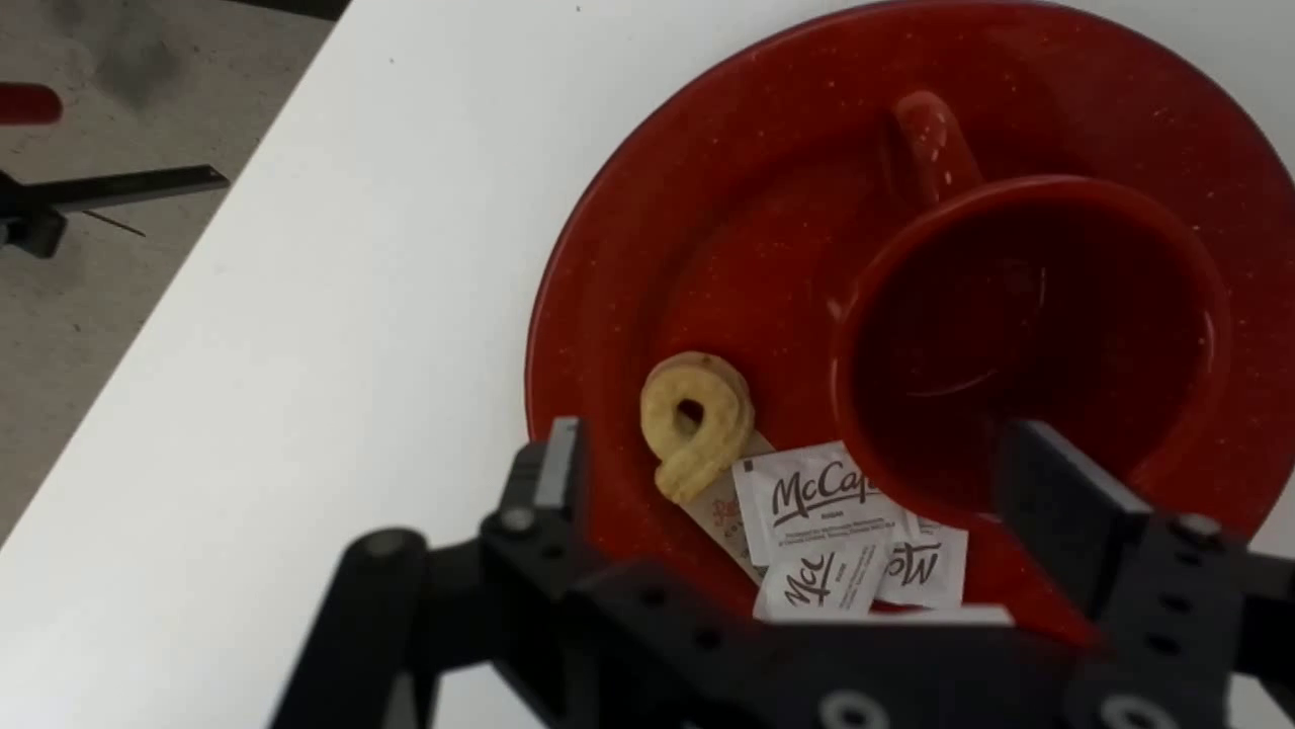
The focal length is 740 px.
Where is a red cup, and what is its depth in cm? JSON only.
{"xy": [1036, 310], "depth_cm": 24.3}
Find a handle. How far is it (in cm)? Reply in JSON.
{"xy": [946, 165], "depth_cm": 19.5}
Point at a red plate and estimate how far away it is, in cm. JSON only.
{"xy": [744, 206], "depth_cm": 24.8}
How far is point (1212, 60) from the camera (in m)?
0.235
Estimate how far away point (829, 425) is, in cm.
27.2
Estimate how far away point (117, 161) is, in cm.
133.4
